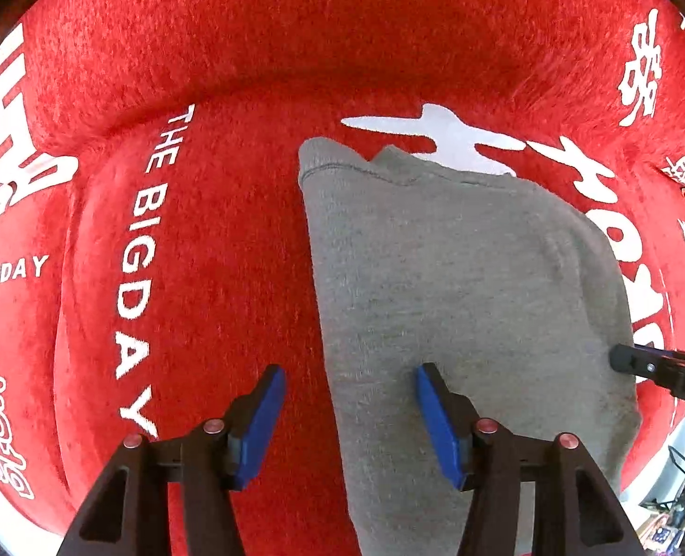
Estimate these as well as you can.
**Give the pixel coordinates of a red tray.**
Not in this picture.

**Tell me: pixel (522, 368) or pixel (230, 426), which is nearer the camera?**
Pixel (230, 426).

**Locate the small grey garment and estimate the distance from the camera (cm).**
(465, 280), 14cm

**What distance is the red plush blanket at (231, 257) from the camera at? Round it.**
Around 18cm.

